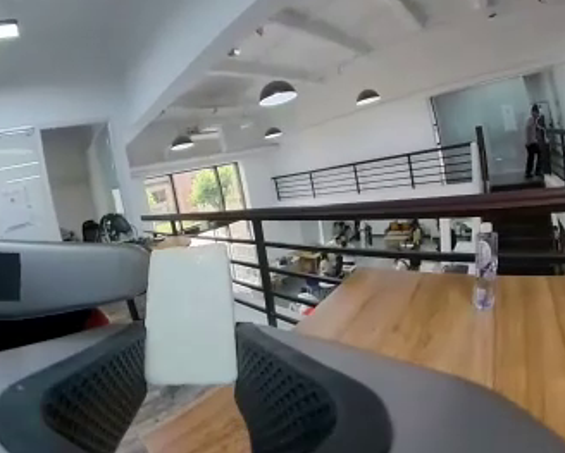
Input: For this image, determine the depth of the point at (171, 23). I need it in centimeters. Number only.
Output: 157.1
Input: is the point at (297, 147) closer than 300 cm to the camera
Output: no
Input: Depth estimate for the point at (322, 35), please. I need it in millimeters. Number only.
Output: 3990
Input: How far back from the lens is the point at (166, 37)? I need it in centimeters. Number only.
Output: 166.4
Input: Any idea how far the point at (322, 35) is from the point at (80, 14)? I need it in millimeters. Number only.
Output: 3806
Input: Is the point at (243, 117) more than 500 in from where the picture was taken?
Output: no
